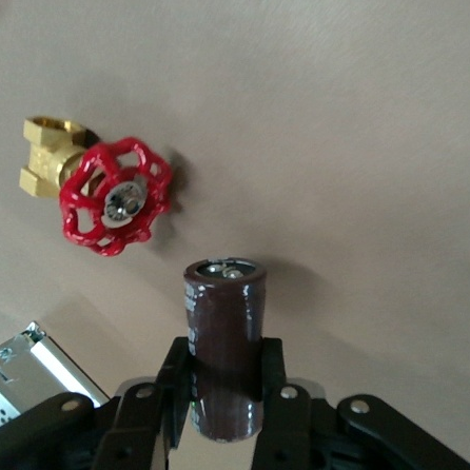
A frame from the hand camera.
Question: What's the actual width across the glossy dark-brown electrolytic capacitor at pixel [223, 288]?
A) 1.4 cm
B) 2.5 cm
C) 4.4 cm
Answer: B) 2.5 cm

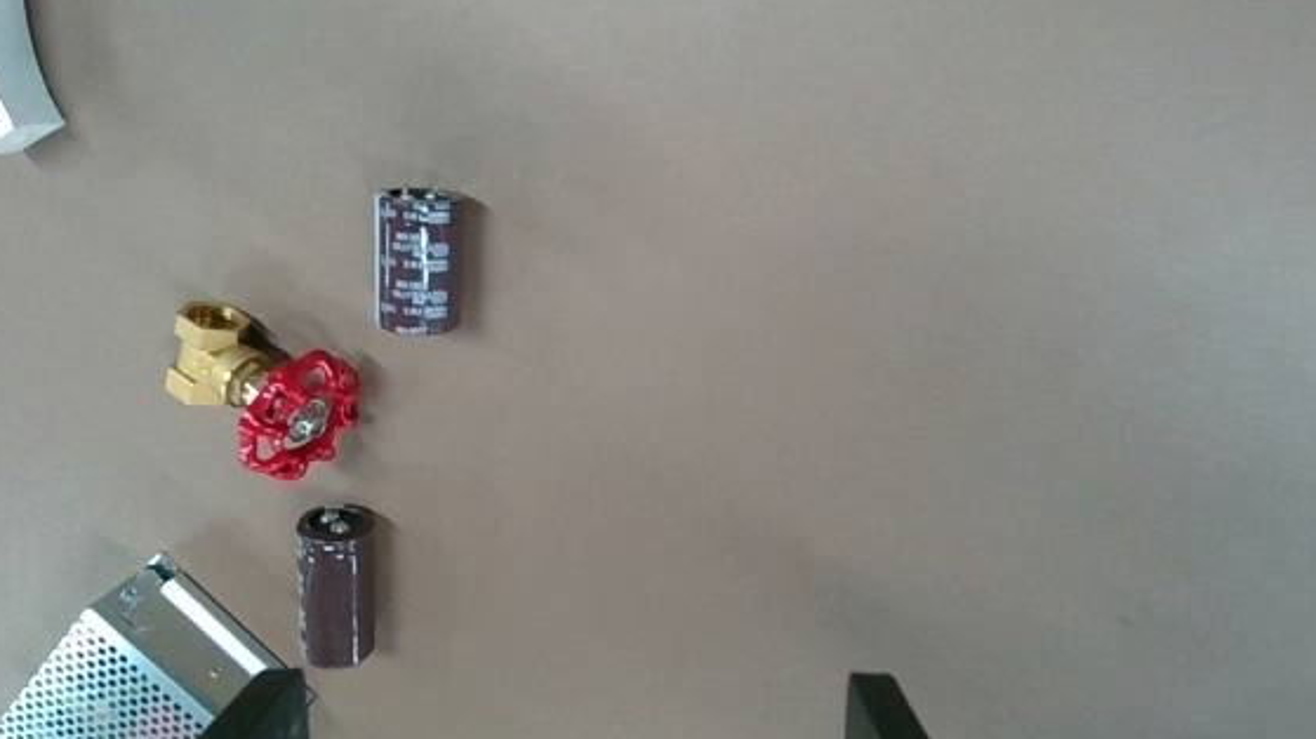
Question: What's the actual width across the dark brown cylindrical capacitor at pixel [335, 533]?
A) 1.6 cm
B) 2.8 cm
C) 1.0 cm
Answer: B) 2.8 cm

